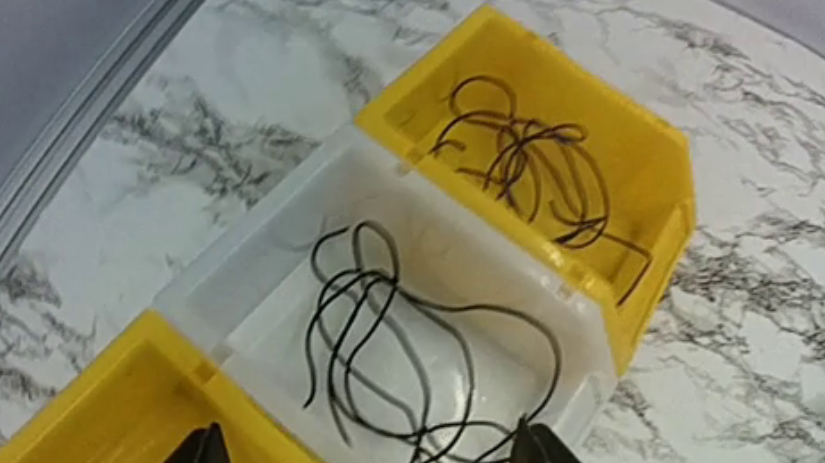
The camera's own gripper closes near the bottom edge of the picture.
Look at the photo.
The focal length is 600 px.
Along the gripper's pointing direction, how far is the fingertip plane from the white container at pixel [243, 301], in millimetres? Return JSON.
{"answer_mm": 161}
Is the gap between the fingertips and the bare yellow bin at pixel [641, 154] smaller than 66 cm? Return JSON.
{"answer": true}
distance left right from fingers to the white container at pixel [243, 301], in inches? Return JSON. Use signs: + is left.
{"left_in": 2.3}
